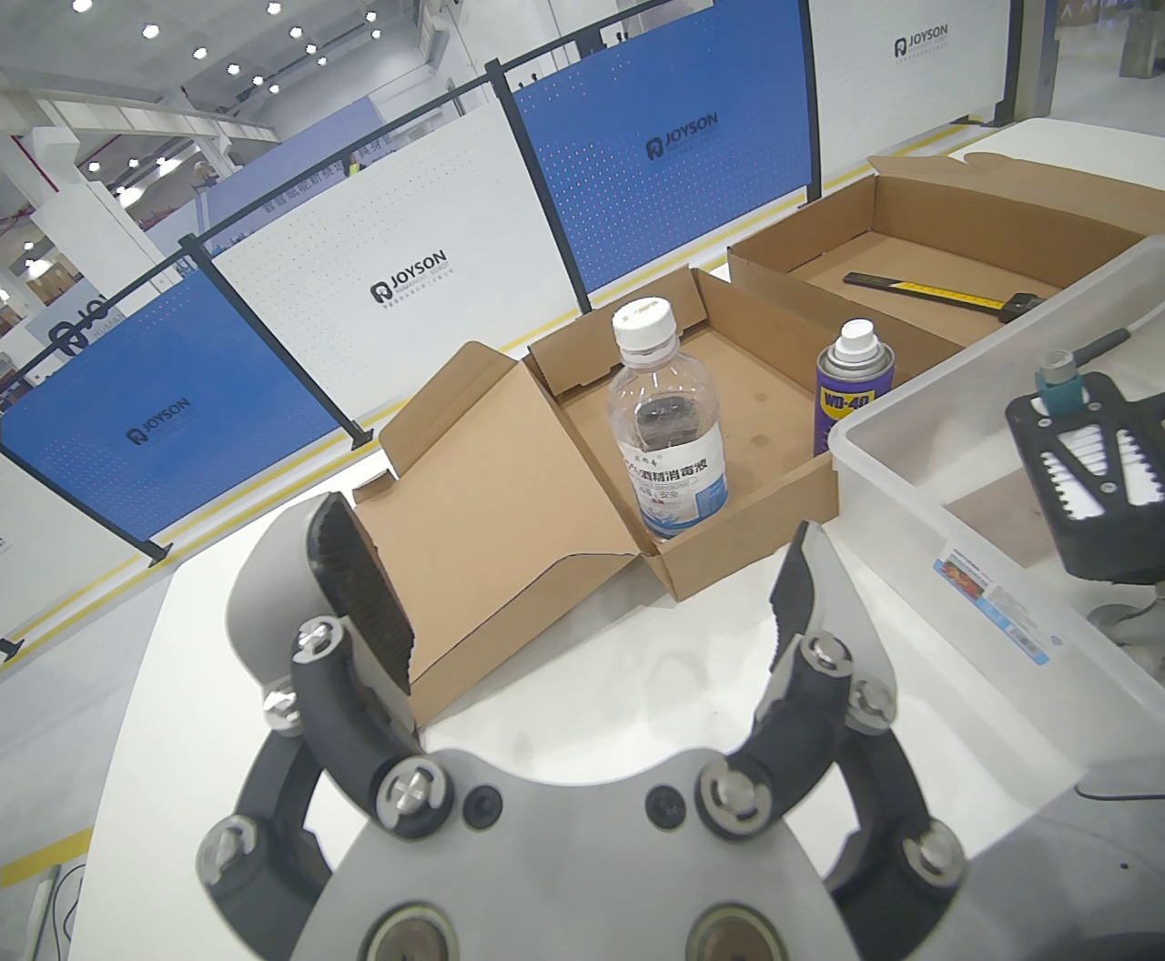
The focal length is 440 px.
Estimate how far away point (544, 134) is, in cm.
191.8
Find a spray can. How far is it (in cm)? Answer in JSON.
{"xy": [856, 369], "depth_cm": 26.0}
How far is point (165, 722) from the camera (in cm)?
41.0
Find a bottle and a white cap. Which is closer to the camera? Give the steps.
Bottle: pixel (661, 401), depth ≈ 23.3 cm
White cap: pixel (644, 325), depth ≈ 21.0 cm
Comparison: 21.0 < 23.3
Closer to the camera: white cap
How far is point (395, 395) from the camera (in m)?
2.47
